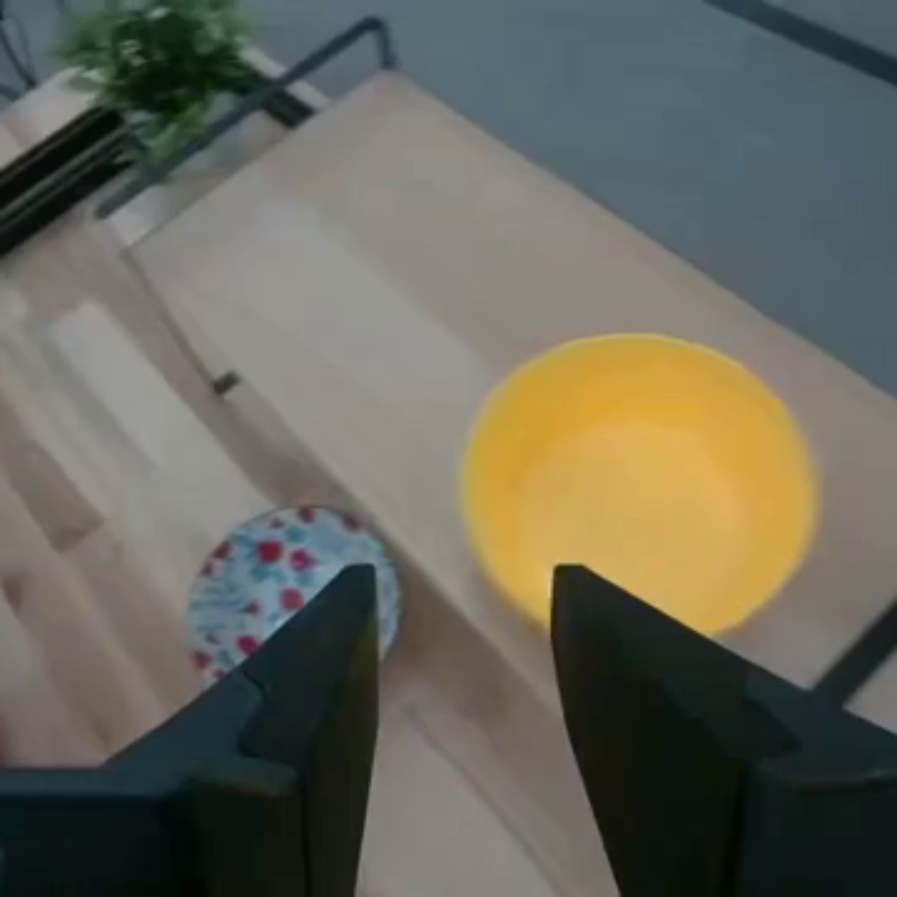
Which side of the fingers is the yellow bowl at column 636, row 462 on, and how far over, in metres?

Roughly 0.091 m to the right for the yellow bowl at column 636, row 462.

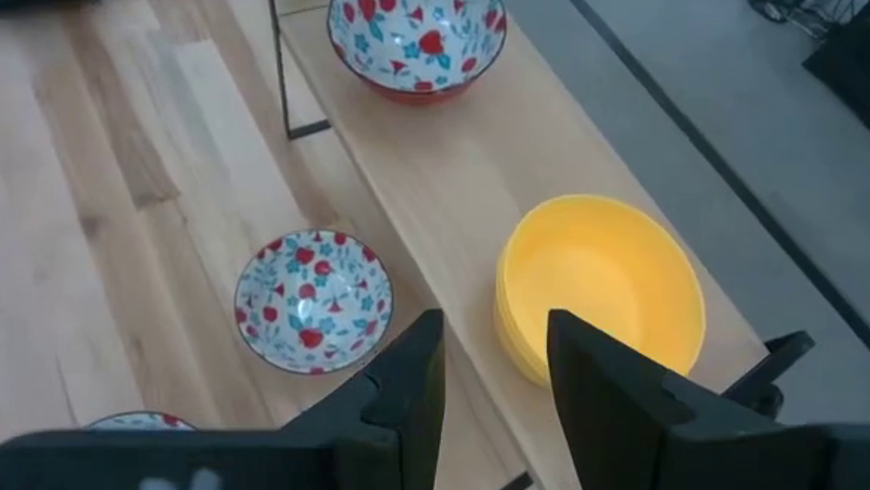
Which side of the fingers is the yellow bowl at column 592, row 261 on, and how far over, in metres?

Roughly 0.082 m to the right for the yellow bowl at column 592, row 261.

